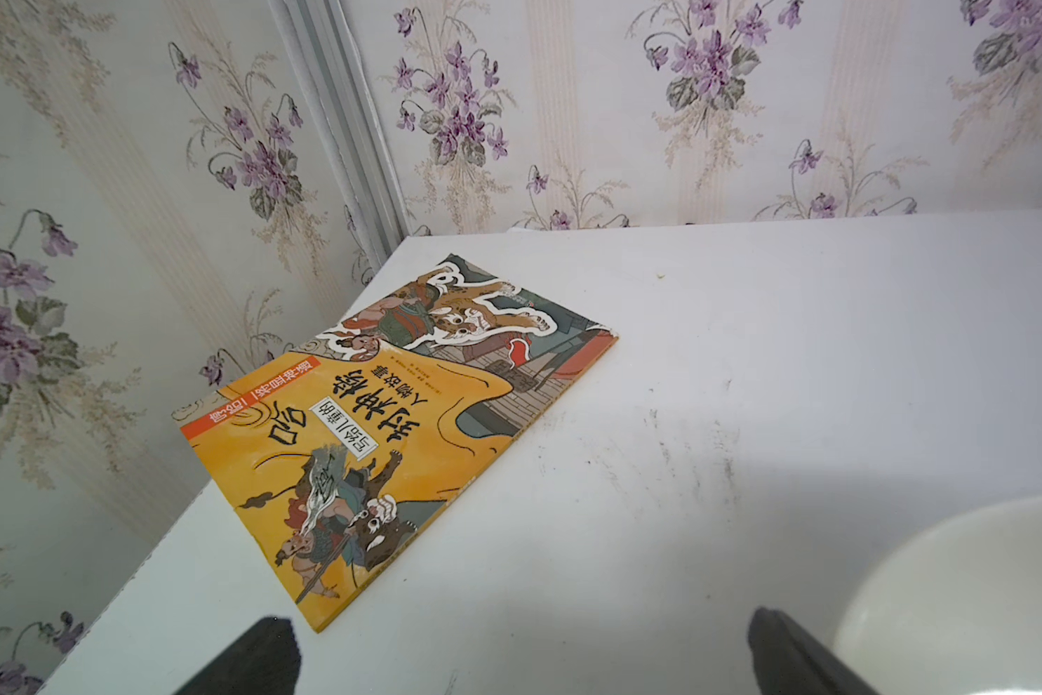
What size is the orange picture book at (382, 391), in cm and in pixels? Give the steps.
Physical size ≈ 22.9 cm
Edge pixels: (246, 526), (499, 278)
Size in pixels = √((499 − 246)² + (526 − 278)²) = 354 px
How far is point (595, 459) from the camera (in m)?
0.251
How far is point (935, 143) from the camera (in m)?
0.369
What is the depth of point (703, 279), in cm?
35.3
